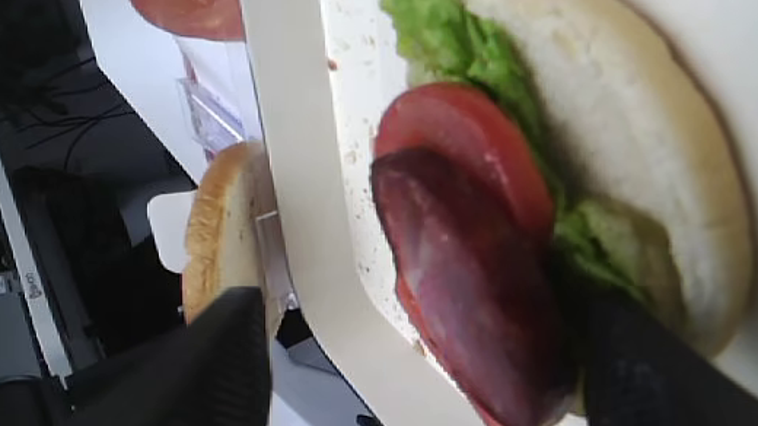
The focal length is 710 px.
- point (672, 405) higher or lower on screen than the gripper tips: lower
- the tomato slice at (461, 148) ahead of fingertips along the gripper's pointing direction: 2.0 cm
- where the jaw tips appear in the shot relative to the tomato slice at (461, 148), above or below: below
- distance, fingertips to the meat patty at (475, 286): 1.3 cm
